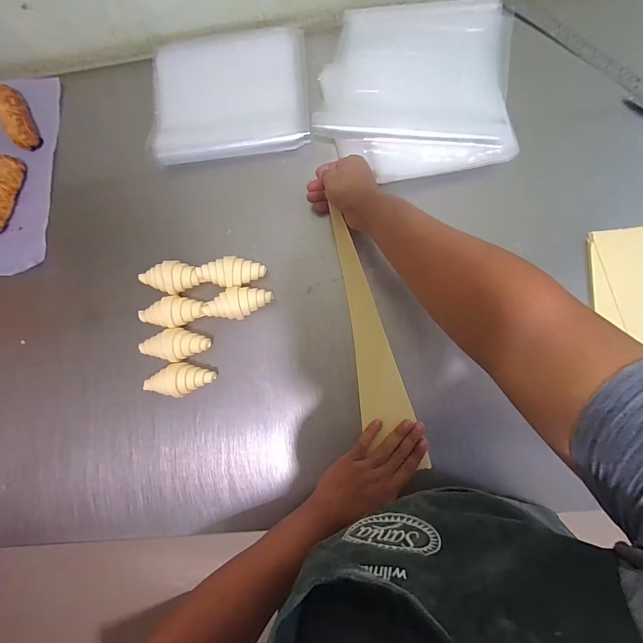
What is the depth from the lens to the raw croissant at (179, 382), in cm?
47.2
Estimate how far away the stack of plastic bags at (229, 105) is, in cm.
52.5
